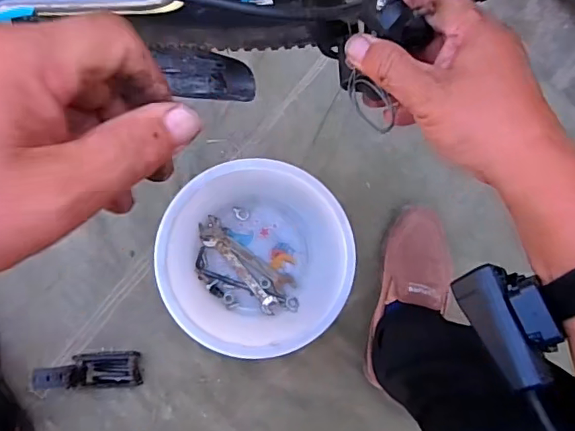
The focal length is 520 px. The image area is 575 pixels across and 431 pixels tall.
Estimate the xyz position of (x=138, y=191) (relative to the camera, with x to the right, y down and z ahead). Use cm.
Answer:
(-20.9, -3.3, 73.3)

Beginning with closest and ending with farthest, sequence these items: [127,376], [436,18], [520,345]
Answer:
[520,345] < [436,18] < [127,376]

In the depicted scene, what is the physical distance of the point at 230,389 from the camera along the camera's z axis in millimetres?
720

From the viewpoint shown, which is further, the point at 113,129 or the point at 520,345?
the point at 520,345

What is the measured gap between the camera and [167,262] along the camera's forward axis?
0.678 metres

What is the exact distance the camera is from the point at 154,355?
2.438 feet

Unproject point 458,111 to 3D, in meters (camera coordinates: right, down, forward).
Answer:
(0.093, -0.056, 0.285)

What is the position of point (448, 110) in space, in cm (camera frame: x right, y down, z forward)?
(8.8, -5.8, 28.7)

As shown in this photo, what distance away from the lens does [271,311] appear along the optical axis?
739 millimetres

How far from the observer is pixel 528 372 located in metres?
0.276

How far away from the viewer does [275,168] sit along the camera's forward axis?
685 millimetres

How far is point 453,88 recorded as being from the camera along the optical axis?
0.940ft

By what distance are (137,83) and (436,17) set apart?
0.647 feet

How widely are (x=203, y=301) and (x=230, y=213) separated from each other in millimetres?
128

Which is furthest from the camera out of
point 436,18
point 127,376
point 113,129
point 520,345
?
point 127,376

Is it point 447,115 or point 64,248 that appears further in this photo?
point 64,248

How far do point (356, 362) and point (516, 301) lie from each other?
48.9cm

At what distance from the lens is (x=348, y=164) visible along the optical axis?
2.495 feet

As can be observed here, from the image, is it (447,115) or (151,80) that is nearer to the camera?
(151,80)

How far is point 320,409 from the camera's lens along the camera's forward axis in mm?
736

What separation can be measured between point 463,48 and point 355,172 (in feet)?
1.533

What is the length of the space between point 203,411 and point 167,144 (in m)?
0.602

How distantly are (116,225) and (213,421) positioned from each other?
301 mm
